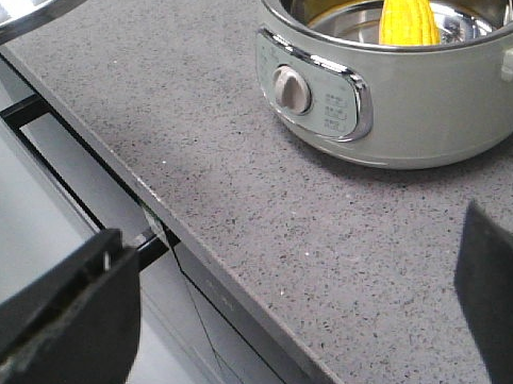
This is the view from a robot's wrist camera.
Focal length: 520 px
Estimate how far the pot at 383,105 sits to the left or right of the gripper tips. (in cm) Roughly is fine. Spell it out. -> seven centimetres to the right
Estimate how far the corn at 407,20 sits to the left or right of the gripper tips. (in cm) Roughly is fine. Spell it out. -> ten centimetres to the right
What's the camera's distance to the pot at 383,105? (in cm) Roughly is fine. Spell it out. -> thirty-seven centimetres
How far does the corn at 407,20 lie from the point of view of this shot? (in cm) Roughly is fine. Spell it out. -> forty-four centimetres
